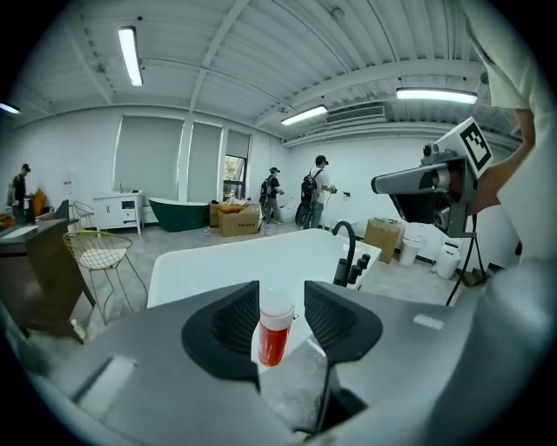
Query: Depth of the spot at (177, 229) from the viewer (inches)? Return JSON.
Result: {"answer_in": 87.2}
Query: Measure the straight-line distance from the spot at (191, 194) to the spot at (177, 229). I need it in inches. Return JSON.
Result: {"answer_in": 40.1}
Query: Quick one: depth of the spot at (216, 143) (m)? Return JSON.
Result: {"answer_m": 2.844}
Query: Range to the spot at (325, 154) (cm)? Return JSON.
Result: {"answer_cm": 331.5}
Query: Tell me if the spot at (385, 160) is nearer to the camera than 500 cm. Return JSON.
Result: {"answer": true}
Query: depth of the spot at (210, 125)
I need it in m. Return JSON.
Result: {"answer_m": 2.595}
